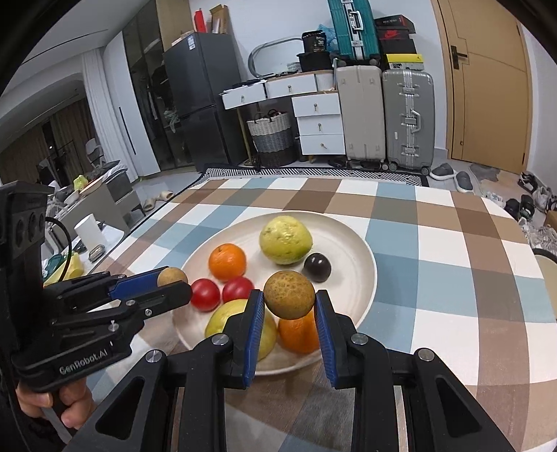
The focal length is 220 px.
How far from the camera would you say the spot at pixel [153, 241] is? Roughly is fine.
Depth: 36 centimetres.
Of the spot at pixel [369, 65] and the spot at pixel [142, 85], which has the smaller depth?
Closer: the spot at pixel [369, 65]
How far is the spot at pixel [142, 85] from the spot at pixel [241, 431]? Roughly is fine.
About 364 centimetres apart.
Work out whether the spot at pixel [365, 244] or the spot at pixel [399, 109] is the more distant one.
The spot at pixel [399, 109] is more distant.
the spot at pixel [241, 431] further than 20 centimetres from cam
No
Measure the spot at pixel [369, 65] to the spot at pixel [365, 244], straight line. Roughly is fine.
171 centimetres or so.
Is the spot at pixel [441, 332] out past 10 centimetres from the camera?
Yes
